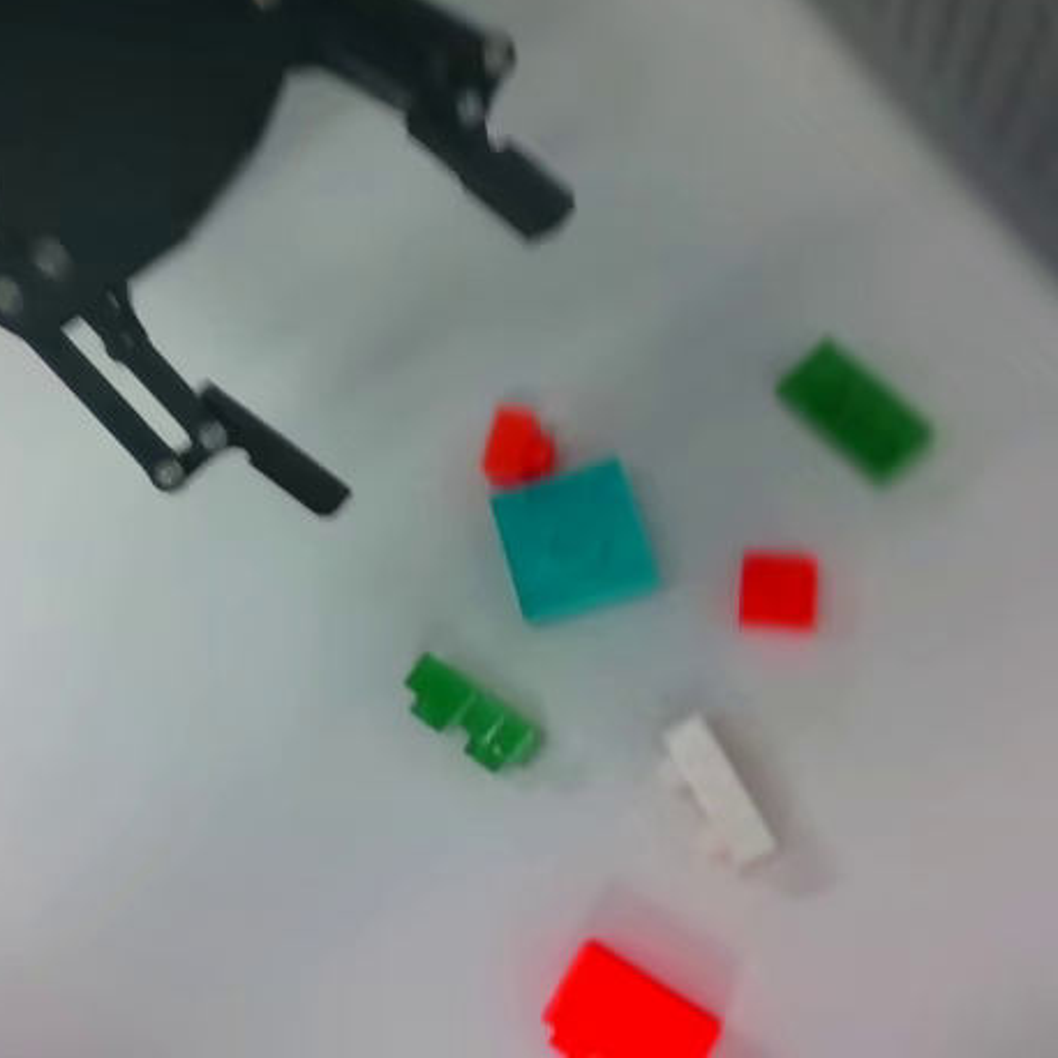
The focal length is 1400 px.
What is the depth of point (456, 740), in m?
0.322
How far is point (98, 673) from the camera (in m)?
0.350
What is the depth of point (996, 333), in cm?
31.4
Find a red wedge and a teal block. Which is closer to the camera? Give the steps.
Red wedge: pixel (634, 1001), depth ≈ 28.9 cm
Teal block: pixel (574, 541), depth ≈ 31.9 cm
Comparison: 28.9 < 31.9
Closer: red wedge
